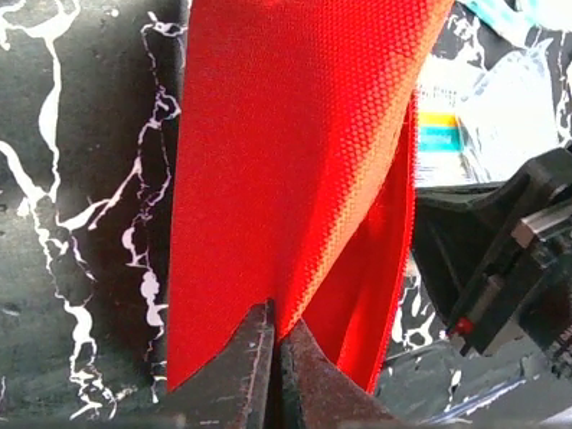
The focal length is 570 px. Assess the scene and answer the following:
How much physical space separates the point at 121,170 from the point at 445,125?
0.188 meters

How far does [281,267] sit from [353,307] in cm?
4.5

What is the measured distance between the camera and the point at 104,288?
0.247 metres

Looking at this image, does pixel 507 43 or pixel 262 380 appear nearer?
pixel 262 380

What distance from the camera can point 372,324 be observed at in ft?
0.548

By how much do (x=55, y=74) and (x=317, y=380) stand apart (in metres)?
0.171

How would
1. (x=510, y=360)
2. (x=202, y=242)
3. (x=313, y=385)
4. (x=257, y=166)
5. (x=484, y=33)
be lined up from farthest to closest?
(x=510, y=360) → (x=484, y=33) → (x=202, y=242) → (x=257, y=166) → (x=313, y=385)

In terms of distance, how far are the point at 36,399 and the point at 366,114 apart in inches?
8.21

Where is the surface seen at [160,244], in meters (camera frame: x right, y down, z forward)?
(-0.057, 0.014, 0.256)

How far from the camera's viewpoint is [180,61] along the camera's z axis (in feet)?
0.778

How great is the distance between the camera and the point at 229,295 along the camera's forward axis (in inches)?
6.02

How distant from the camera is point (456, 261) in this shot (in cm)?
26.2

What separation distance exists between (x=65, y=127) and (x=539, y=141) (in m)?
0.294

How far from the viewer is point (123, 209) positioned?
9.53 inches

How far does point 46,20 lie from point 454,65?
0.214 m

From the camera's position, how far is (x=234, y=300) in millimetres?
150

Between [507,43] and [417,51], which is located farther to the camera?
[507,43]

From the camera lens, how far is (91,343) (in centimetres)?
25.2

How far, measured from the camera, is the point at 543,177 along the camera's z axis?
0.200 meters

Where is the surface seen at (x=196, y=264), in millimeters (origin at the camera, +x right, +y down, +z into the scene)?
(-27, 15, 171)

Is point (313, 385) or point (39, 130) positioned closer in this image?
point (313, 385)

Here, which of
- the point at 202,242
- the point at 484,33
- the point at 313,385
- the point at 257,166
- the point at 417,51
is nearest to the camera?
the point at 313,385

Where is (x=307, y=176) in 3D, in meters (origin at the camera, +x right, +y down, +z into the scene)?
(0.005, -0.008, 0.122)
